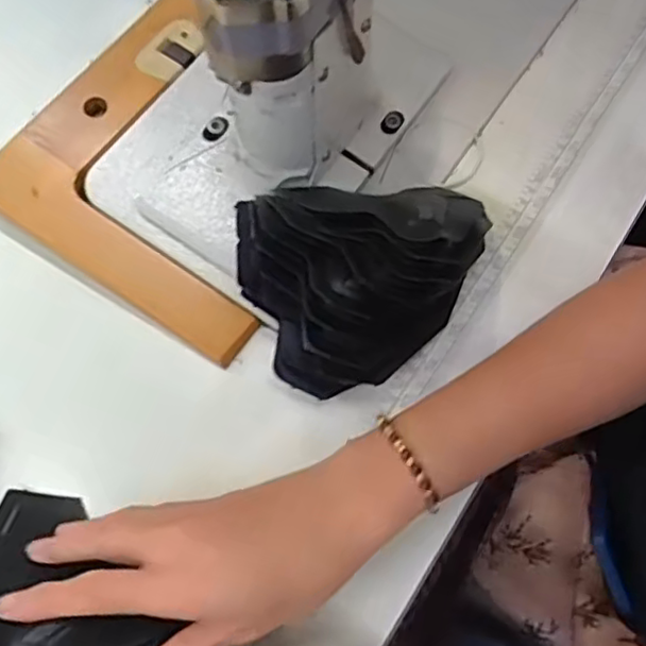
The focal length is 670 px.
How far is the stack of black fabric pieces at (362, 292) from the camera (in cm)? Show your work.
Edges: (235, 225), (491, 225)
Actual size: about 14.0 cm
Size in pixels = 491 - 235 = 256 px
Depth = focal length * actual size / size in pixels = 670 * 14.0 / 256 = 36.6 cm
